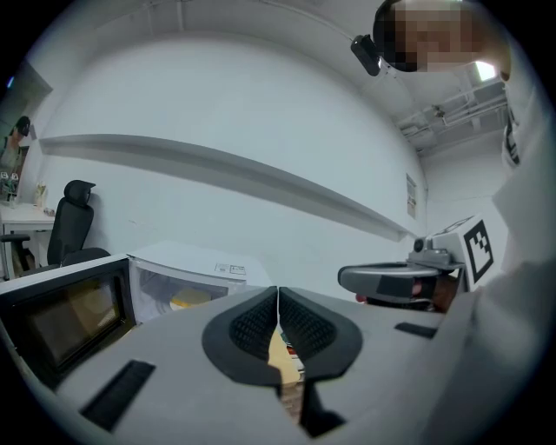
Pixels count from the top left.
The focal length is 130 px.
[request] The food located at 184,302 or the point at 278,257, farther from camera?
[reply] the point at 278,257
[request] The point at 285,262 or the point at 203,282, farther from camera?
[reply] the point at 285,262
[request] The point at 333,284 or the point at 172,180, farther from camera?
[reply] the point at 333,284
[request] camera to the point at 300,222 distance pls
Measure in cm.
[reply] 92.7 cm
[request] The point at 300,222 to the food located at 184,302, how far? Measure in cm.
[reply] 79.8 cm
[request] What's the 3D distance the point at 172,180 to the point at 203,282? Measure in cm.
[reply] 71.3 cm
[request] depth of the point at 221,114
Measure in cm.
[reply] 60.9 cm
